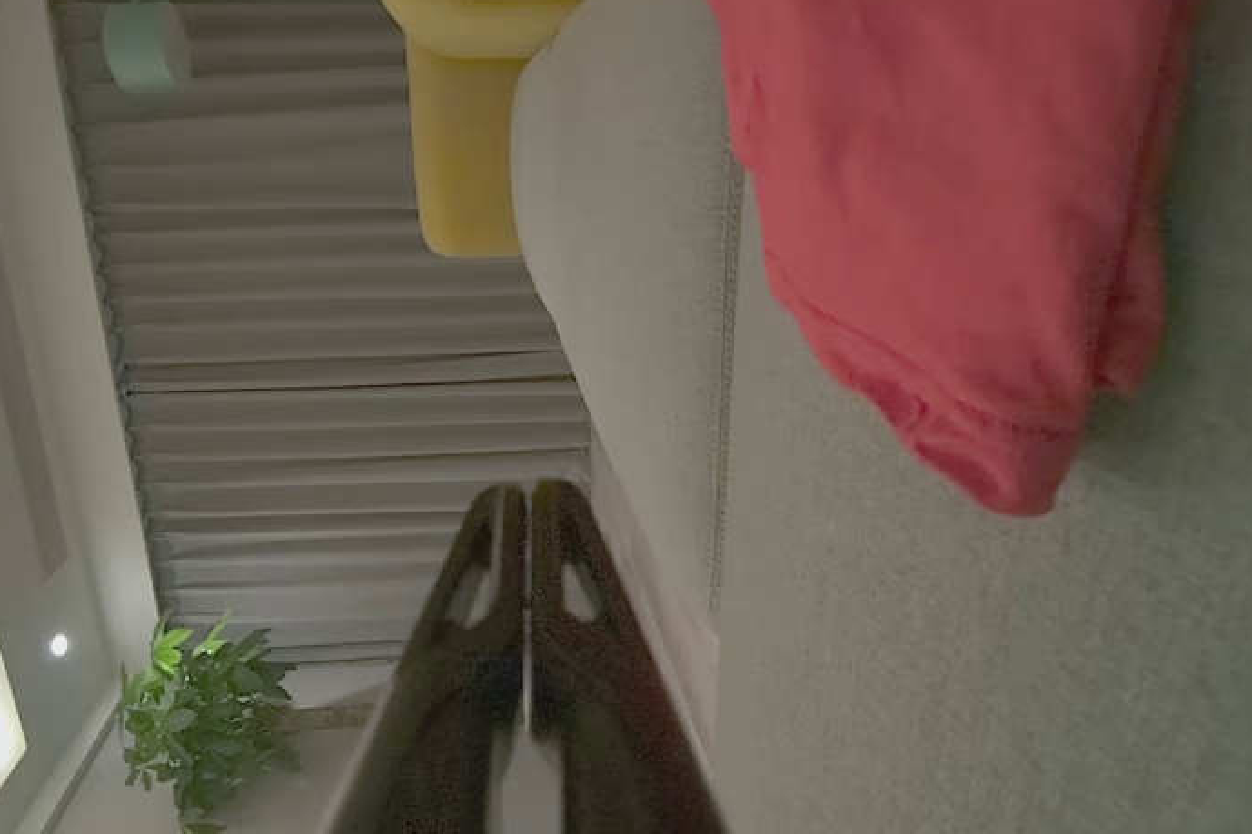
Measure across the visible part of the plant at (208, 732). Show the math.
Actual size ≈ 60.0 cm
Endpoints: (122, 736), (282, 730)
Size in pixels = sqrt((282 - 122)^2 + (736 - 730)^2) = 160 px
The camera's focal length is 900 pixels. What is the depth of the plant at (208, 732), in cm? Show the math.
Depth = focal length * actual size / size in pixels = 900 * 60.0 / 160 = 337.5 cm
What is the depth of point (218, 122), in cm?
353.9
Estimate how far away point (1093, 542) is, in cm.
16.3
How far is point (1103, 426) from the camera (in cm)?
15.9
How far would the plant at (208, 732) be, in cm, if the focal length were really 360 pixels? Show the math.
Depth = focal length * actual size / size in pixels = 360 * 60.0 / 160 = 135.0 cm
